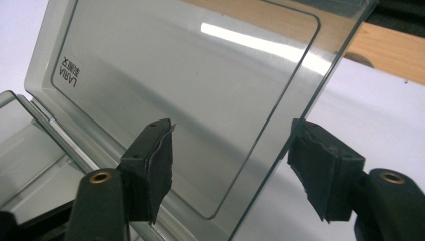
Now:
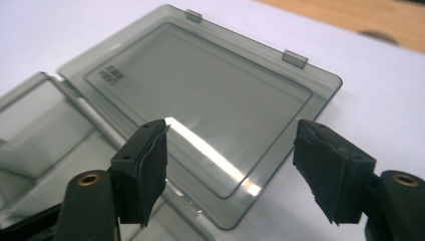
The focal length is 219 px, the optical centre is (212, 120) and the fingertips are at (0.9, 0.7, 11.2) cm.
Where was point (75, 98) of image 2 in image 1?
[47, 120]
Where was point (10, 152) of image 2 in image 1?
out of view
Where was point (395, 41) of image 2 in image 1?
[370, 63]
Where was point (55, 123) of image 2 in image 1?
[21, 147]
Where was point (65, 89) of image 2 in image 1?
[34, 111]
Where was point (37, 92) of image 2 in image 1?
[3, 114]
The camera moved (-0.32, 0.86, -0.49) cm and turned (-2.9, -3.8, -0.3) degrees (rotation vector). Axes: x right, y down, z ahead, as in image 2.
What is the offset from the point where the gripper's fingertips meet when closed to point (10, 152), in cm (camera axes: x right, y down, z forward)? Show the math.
Same point in image 1: out of view, so can't triangulate
Depth by eye ≈ 15.0 cm
Right of the camera ≈ -14.0 cm
Down from the camera ≈ 2.2 cm
Offset = (right, down, depth) - fingertips = (-14.0, 2.2, 15.0) - (0.9, 0.7, 11.2) = (-14.9, 1.5, 3.8) cm
Is that point where the fingertips would close? no
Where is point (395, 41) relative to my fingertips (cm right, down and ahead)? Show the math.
Same point in image 1: (370, 63)
Lens distortion: small
Corrected for the turn = (370, 63) rotated by (2.9, 3.8, 0.3) degrees = (396, 49)
Shift in y = 49 - 41 = 8 px, too small to triangulate
Depth by eye ≈ 21.6 cm
Right of the camera ≈ 18.3 cm
Down from the camera ≈ -7.8 cm
Offset = (right, down, depth) - fingertips = (18.3, -7.8, 21.6) - (0.9, 0.7, 11.2) = (17.4, -8.5, 10.4) cm
Is that point where the fingertips would close? no
